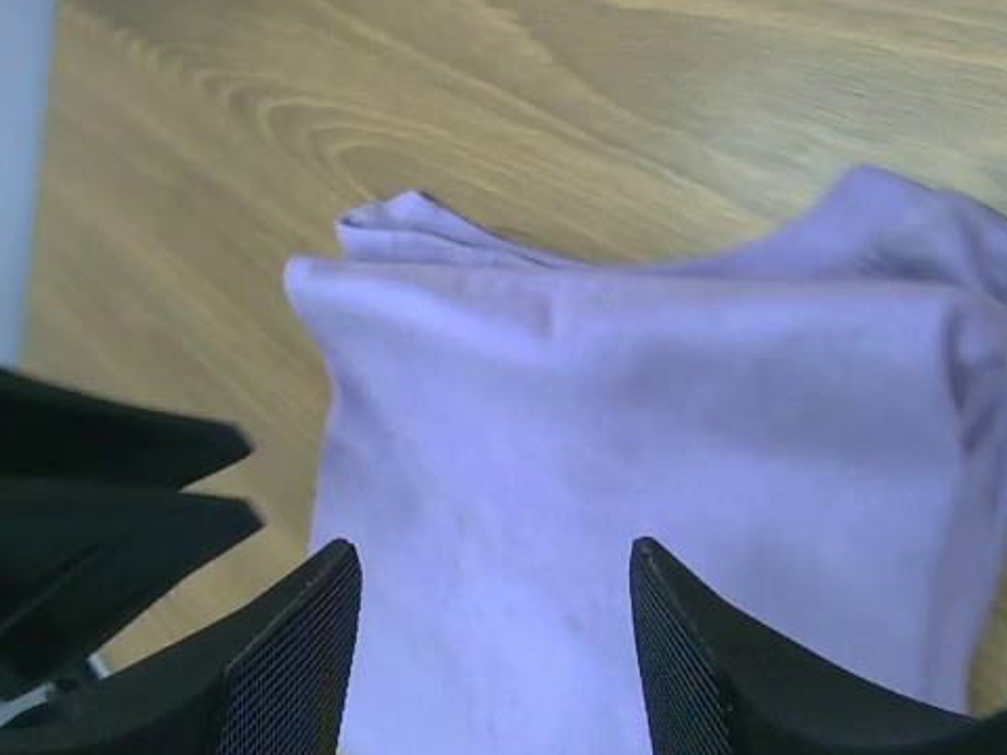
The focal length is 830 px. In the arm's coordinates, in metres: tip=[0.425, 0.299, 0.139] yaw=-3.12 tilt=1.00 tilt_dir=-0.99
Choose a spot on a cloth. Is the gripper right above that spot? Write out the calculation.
Cloth: at (819, 405)
Where the gripper would land: (721, 497)
Offset right in the image ≈ 0.031 m
Offset up in the image ≈ 0.025 m
Image right, in the arm's axes = (cos(yaw), sin(yaw)) = (cos(-3.12), sin(-3.12)) = (-1.000, -0.022)
Image up, in the arm's axes = (-sin(yaw), cos(yaw)) = (0.022, -1.000)
Move = offset right × image right + offset up × image up = 0.031 × (-1.000, -0.022) + 0.025 × (0.022, -1.000) = (-0.030, -0.026) m
New position = tip + move = (0.425, 0.299) + (-0.030, -0.026) = (0.395, 0.273) m
Length of the move = √((-0.030)² + (-0.026)²) = 0.040 m
Lined up (within 0.02 m)? 0.040 ≥ 0.02, so no
